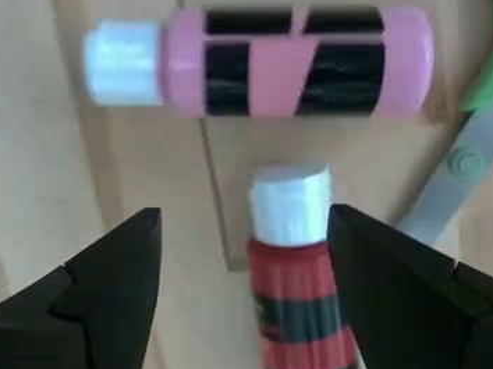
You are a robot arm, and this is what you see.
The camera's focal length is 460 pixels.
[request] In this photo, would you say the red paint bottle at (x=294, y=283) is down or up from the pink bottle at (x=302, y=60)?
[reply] Down
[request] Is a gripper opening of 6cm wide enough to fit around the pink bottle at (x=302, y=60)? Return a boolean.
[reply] True
